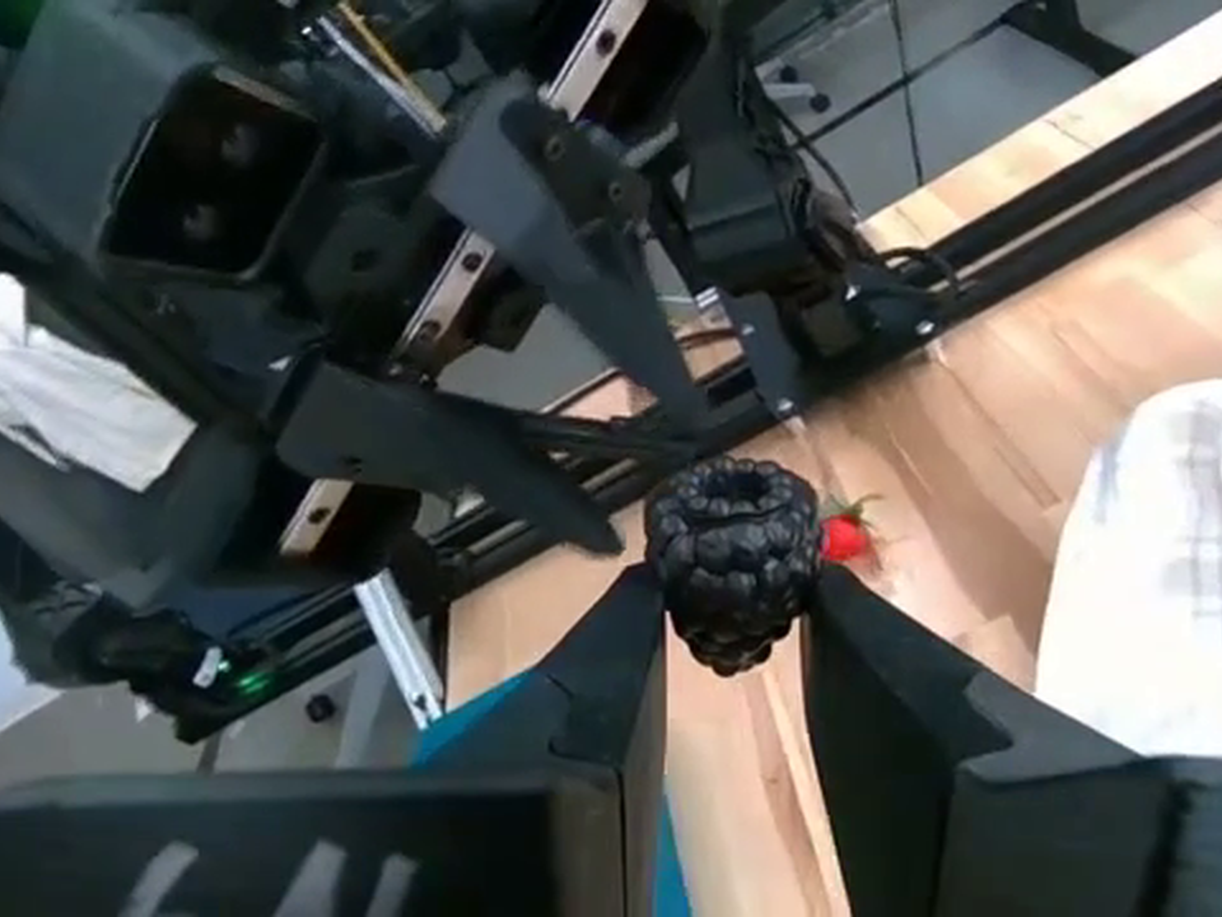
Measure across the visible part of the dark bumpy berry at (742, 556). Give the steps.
Physical size ≈ 2.4 cm
Endpoints: (705, 463), (776, 640)
Size in pixels = √((776 - 705)² + (640 - 463)²) = 191 px
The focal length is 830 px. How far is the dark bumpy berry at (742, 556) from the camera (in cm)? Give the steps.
Depth = focal length · physical size / size in pixels = 830 · 2.4 / 191 = 10.4 cm
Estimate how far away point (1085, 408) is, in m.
0.47
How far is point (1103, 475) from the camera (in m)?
0.41
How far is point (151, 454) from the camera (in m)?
1.62
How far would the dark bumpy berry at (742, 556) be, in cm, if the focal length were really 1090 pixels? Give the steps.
Depth = focal length · physical size / size in pixels = 1090 · 2.4 / 191 = 13.7 cm
